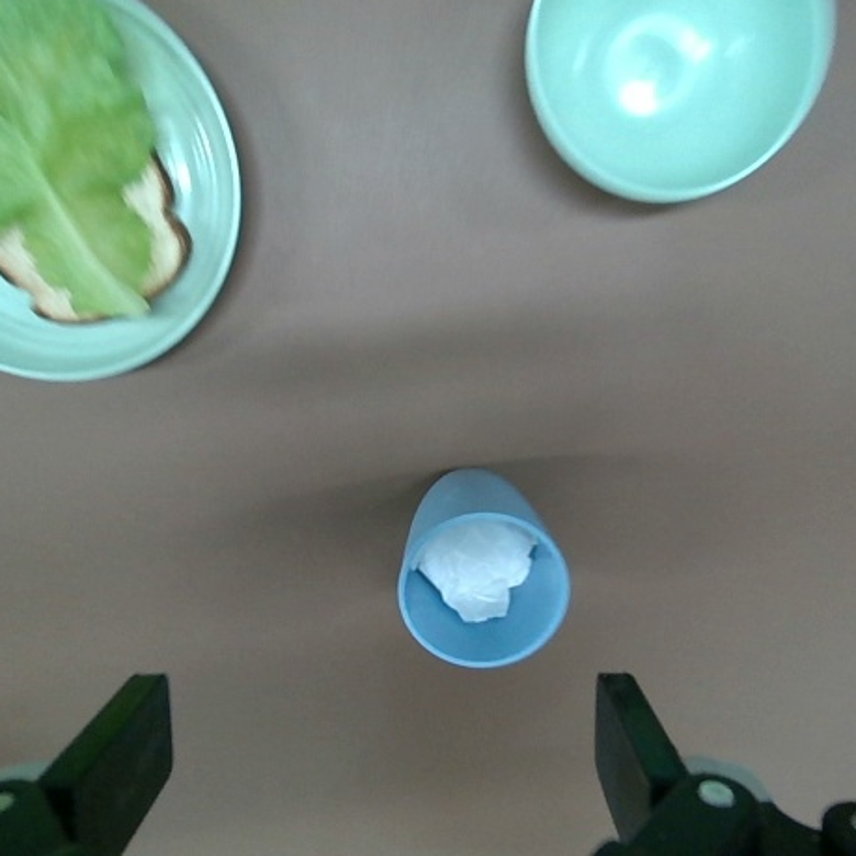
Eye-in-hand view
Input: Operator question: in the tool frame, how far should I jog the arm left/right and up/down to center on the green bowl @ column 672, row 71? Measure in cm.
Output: You'd move 13.3 cm right and 21.9 cm up.
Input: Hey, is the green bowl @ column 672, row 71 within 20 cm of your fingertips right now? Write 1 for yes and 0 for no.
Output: 0
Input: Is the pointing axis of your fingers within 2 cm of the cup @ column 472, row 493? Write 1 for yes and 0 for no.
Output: 0
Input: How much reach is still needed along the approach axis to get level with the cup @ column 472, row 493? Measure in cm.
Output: The cup @ column 472, row 493 is 20.3 cm ahead.
